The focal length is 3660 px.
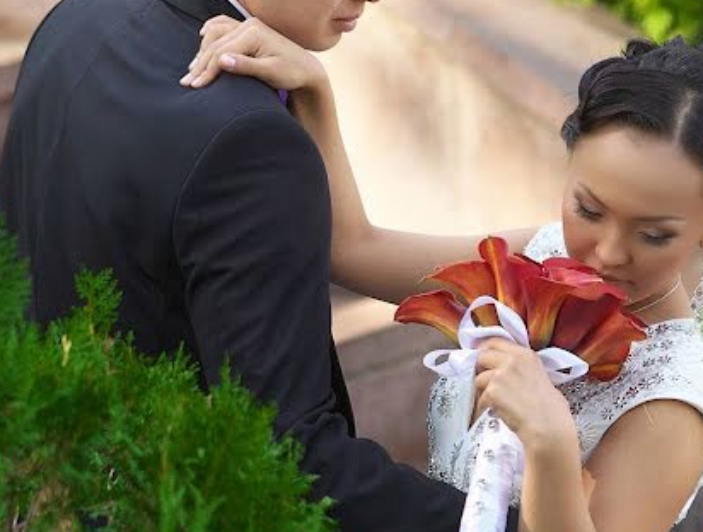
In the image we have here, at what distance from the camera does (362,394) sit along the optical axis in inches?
394

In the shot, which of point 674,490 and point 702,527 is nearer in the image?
point 674,490

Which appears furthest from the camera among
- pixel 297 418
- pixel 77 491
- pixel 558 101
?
pixel 558 101

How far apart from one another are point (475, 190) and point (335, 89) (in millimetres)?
569

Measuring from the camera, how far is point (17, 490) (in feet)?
12.8

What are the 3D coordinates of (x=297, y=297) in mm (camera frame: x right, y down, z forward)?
(-77, 45, 5248)

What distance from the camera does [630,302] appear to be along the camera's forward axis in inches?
229

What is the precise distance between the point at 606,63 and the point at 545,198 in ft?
14.3

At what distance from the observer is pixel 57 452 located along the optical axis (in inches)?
155

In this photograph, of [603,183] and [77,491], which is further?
[603,183]

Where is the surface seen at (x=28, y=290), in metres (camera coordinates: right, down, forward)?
(-0.35, 0.03, 4.00)

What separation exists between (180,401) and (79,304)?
1.94m

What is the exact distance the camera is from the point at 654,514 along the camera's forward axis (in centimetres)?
539

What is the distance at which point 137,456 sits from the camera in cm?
386

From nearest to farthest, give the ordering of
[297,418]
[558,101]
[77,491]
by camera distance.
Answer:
[77,491] → [297,418] → [558,101]

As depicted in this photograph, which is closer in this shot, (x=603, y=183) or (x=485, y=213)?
(x=603, y=183)

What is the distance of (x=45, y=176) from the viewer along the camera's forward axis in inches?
229

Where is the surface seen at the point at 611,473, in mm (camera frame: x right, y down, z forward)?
(388, 309, 5469)

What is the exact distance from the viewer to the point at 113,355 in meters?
4.17

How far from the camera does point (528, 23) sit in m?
11.0

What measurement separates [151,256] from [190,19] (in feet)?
1.89

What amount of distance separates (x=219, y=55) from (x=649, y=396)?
833 millimetres

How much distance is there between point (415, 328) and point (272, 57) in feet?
14.6
